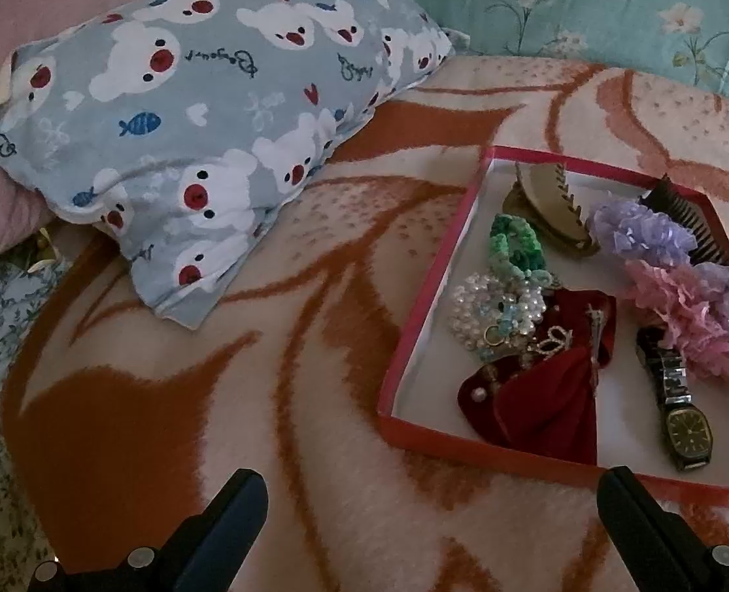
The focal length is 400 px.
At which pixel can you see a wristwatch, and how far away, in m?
(682, 418), 0.172 m

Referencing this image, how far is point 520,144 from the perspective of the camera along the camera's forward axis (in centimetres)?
41.3

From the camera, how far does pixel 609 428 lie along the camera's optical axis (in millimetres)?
188

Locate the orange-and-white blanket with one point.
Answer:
(361,563)

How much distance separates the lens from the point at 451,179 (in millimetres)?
382

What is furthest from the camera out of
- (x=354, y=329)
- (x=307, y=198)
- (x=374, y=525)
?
(x=307, y=198)

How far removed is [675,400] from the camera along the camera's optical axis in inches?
7.05

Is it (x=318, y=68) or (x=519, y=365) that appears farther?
(x=318, y=68)

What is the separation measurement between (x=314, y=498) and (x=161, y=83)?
12.56 inches

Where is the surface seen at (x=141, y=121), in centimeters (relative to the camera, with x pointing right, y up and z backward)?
(-17.9, 14.0, -26.7)

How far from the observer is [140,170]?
0.28m

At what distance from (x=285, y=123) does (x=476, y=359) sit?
0.866 feet

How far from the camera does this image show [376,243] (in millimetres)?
330

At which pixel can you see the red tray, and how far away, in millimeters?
(418, 327), 239 millimeters

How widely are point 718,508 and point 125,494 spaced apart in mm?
352

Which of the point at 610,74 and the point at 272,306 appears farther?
the point at 610,74

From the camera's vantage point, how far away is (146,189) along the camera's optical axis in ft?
0.93

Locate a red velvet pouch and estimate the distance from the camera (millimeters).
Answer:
[543,404], 175 millimeters

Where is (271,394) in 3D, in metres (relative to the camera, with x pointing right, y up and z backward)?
(-0.058, -0.059, -0.243)

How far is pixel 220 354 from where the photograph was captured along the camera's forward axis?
0.27 metres

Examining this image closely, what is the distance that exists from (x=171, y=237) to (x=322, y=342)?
0.521 feet
